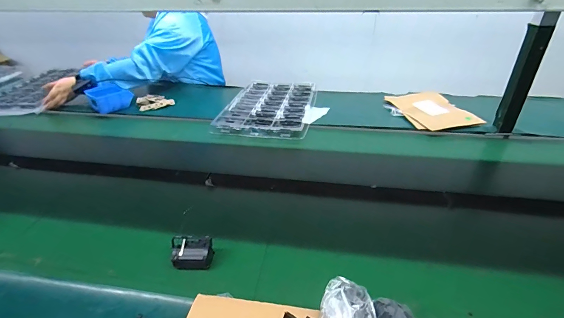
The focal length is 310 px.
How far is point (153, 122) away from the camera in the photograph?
1046 millimetres

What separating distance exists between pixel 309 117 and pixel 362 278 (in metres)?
0.596

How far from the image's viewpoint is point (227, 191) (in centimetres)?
74.1

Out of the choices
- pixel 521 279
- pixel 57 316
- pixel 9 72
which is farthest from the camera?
pixel 9 72

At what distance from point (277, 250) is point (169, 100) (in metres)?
0.739

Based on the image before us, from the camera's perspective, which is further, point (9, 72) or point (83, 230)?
point (9, 72)

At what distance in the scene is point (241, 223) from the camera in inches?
28.51

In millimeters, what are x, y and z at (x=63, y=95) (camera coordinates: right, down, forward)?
(-701, -204, 991)

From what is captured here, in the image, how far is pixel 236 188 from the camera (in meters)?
0.739

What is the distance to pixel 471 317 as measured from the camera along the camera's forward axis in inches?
18.24

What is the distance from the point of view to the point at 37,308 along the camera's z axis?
44.6 cm

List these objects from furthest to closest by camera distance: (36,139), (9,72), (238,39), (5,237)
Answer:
(238,39), (9,72), (36,139), (5,237)

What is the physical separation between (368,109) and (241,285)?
0.764 metres

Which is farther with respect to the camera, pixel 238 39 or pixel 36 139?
pixel 238 39

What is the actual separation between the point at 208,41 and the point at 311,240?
961 millimetres

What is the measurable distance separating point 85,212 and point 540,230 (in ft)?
3.320

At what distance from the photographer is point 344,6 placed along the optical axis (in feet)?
0.755

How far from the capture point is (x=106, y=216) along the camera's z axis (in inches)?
30.43

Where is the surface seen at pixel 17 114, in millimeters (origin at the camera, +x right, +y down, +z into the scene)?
(-810, -135, 944)

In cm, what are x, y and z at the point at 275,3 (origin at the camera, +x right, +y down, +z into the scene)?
(-0.5, -11.9, 23.7)

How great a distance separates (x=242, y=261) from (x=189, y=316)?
161mm

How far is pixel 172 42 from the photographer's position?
1150mm

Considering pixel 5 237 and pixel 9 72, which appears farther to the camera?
pixel 9 72
